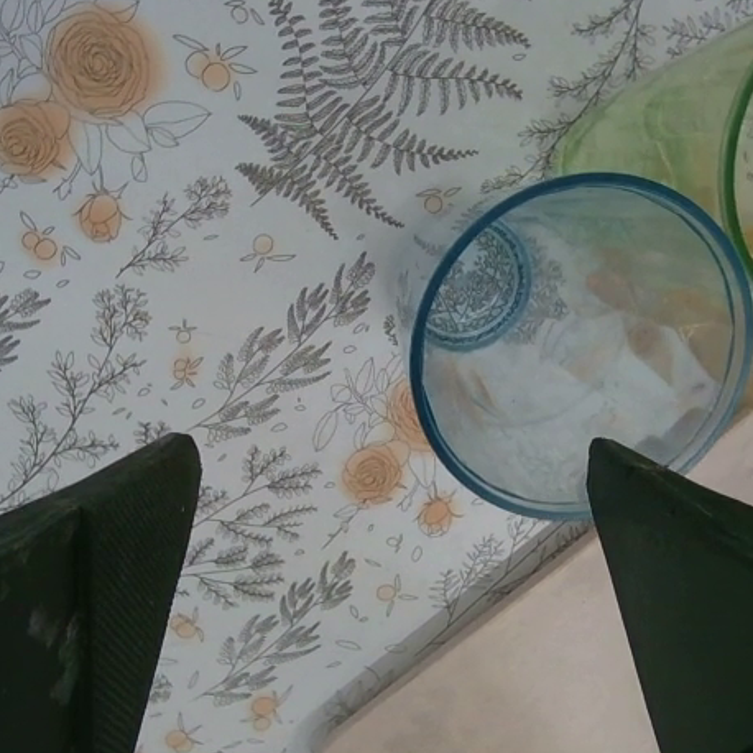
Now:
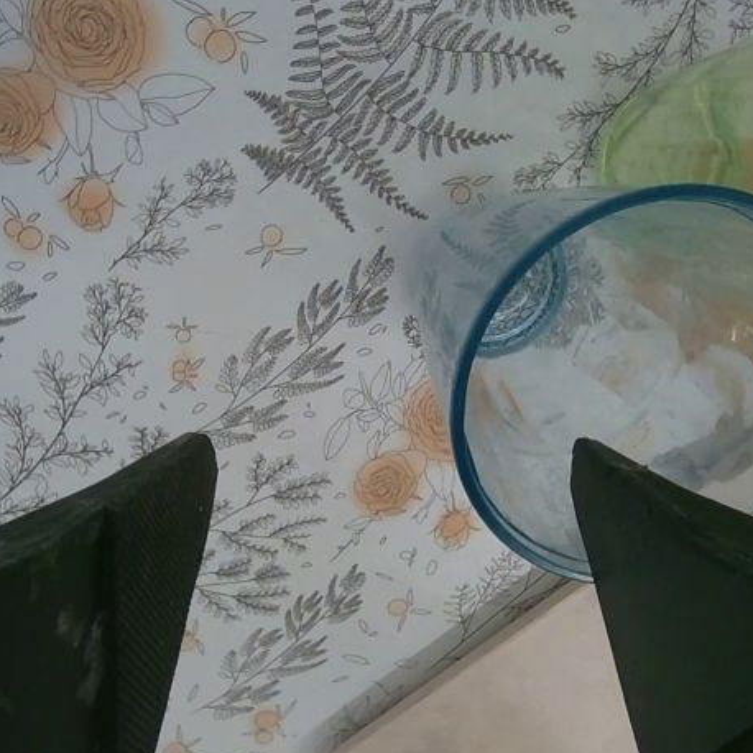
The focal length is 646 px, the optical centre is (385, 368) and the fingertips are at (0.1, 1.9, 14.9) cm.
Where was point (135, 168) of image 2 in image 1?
[140, 185]
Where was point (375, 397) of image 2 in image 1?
[360, 391]
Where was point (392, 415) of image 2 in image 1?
[376, 408]
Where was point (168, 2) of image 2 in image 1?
[170, 39]
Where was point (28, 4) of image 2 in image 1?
[47, 43]
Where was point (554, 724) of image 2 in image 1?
[539, 707]
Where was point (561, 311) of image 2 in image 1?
[527, 309]
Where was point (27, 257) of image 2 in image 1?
[42, 266]
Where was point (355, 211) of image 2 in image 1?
[339, 220]
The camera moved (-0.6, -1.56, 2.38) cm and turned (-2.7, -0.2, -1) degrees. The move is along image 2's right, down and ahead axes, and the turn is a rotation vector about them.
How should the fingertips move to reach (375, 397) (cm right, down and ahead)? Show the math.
Same point in image 1: (360, 391)
Lens distortion: small
Without the rotation = (360, 391) rotated by (2.7, 0.2, 1) degrees = (362, 360)
Shift in y = 360 - 397 = -37 px
Pixels from centre = 360 - 368 = -8 px
Depth = (focal length * move down - pixels from centre * move ahead) / shift = (646 * (-1.56) - (-8) * 2.38) / (-37) = (-1007.76 - (-19.04)) / (-37) = -988.72 / (-37) = 26.7 cm
Right of the camera = (x - centre x) * depth / focal length = (375 - 385) * 26.7 / 646 = -0.4 cm
Down from the camera = (y - centre y) * depth / focal length = (397 - 368) * 26.7 / 646 = 1.2 cm
Offset = (right, down, depth) - fingertips = (-0.4, 1.2, 26.7) - (0.1, 1.9, 14.9) = (-0.5, -0.7, 11.8) cm
Between the fingers? no
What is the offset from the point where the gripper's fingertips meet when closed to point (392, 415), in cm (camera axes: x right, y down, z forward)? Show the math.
Same point in image 1: (376, 408)
Lens distortion: small
Without the rotation = (376, 408) rotated by (2.7, 0.2, 1) degrees = (378, 377)
Shift in y = 377 - 415 = -38 px
Pixels from centre = 377 - 368 = 9 px
Depth = (focal length * move down - pixels from centre * move ahead) / shift = (646 * (-1.56) - 9 * 2.38) / (-38) = (-1007.76 - 21.42) / (-38) = -1029.18 / (-38) = 27.1 cm
Right of the camera = (x - centre x) * depth / focal length = (392 - 385) * 27.1 / 646 = 0.3 cm
Down from the camera = (y - centre y) * depth / focal length = (415 - 368) * 27.1 / 646 = 2.0 cm
Offset = (right, down, depth) - fingertips = (0.3, 2.0, 27.1) - (0.1, 1.9, 14.9) = (0.2, 0.1, 12.2) cm
Between the fingers? no
